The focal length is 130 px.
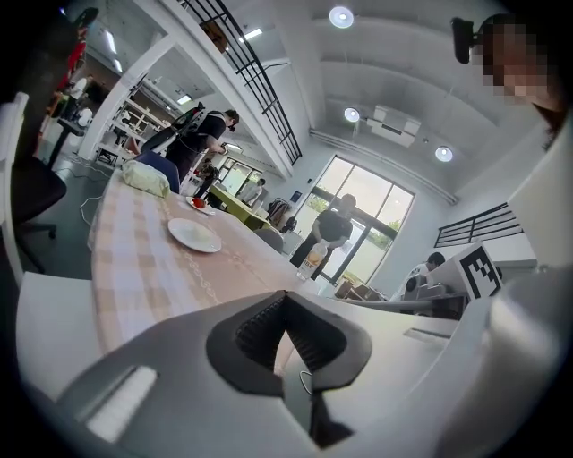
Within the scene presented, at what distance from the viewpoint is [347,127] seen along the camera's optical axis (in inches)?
167.04

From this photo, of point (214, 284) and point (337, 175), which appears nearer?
point (214, 284)

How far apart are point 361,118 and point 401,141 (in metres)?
1.49

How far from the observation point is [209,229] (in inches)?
16.48

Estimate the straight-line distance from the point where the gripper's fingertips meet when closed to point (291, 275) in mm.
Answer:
428

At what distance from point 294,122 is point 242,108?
2189 millimetres

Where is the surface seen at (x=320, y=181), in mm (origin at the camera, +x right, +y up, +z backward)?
(1261, 1717, -4920)

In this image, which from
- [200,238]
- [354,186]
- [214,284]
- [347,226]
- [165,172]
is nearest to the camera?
[214,284]

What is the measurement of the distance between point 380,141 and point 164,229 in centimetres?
570.3

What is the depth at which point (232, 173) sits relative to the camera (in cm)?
564.3

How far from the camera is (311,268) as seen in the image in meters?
0.55

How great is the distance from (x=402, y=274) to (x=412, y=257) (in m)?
0.61

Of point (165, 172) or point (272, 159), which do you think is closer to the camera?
point (165, 172)

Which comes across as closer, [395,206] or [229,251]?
[229,251]

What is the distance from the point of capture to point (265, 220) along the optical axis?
221.9 cm

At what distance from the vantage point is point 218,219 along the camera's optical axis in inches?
23.00

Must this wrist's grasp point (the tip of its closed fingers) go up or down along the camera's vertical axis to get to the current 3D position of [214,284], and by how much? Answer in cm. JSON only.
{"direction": "down", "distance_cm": 5.4}

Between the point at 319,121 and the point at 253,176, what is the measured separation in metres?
3.51

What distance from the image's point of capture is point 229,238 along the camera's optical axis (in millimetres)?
473

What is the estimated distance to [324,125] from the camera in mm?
4608

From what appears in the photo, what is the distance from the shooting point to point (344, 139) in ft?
13.90

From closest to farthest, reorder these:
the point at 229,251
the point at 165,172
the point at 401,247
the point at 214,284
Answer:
1. the point at 214,284
2. the point at 229,251
3. the point at 165,172
4. the point at 401,247

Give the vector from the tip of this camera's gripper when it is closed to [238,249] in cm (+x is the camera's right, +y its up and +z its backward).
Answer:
(-17.1, -2.4, -33.1)

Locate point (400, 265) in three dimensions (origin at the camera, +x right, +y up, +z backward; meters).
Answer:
(3.523, -1.211, -3.390)

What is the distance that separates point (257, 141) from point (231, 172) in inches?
113.42

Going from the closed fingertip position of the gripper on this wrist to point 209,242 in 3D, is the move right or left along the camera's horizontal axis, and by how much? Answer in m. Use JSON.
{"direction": "left", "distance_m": 0.223}

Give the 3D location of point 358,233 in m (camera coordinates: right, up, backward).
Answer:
(2.411, -0.258, -4.241)
